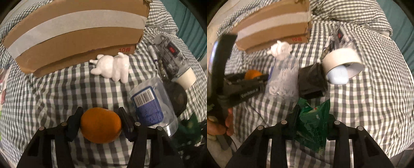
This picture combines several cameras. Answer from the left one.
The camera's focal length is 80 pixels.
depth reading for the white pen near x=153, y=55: 17.3 centimeters
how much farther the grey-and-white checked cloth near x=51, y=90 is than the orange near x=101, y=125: 6.8 centimeters
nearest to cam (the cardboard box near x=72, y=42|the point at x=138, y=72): the cardboard box near x=72, y=42
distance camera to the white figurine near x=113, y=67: 12.7 centimeters
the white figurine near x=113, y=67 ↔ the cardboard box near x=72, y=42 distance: 7.9 centimeters
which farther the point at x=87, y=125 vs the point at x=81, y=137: the point at x=81, y=137
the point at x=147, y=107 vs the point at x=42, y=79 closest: the point at x=147, y=107
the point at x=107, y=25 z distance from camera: 9.4 centimeters
